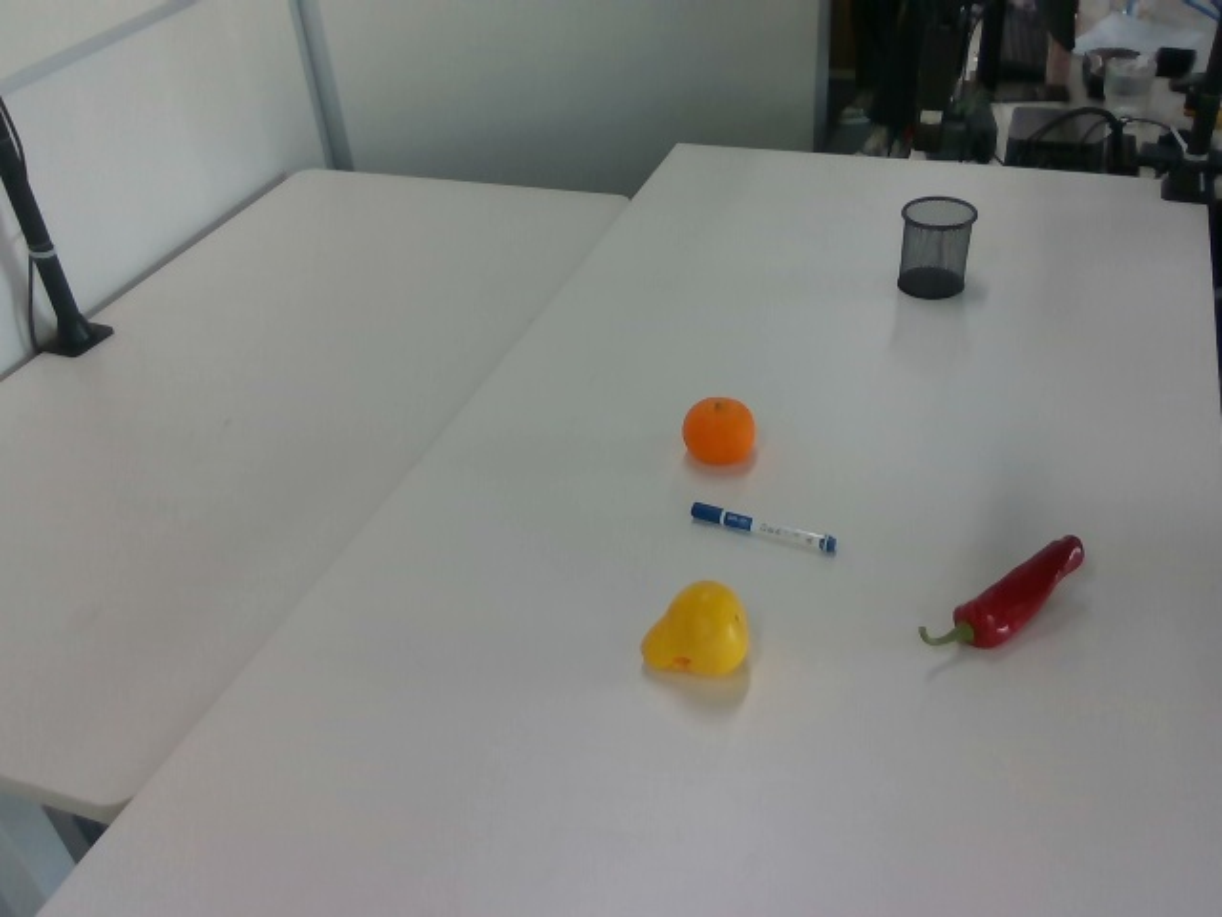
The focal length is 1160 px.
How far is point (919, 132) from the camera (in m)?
0.97
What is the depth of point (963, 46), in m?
0.94
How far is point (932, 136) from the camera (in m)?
0.96
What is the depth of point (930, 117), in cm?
95.9
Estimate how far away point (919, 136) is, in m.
0.96
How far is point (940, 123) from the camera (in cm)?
95.9
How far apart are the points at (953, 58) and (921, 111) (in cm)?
5.8
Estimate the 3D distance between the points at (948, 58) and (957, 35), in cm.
1.8
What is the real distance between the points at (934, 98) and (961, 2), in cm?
7.5
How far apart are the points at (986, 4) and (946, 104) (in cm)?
8.4
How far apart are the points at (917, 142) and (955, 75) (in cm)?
6.0
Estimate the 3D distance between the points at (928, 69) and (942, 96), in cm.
2.4
